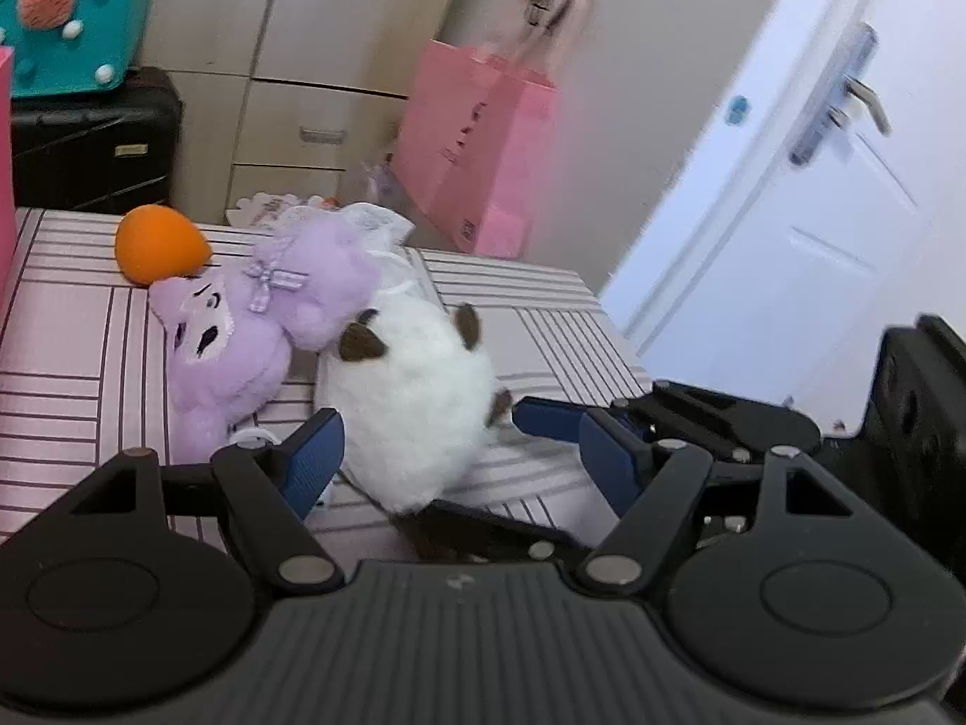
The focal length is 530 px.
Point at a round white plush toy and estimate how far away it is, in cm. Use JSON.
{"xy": [408, 377], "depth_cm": 18.4}
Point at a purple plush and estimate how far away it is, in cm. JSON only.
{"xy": [233, 323], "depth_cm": 18.7}
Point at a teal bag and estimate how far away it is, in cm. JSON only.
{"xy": [69, 9], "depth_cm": 45.6}
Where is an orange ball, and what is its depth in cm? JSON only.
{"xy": [159, 243], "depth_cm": 22.6}
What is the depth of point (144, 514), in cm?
6.4
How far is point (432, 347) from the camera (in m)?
0.19
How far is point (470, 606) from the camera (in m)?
0.05
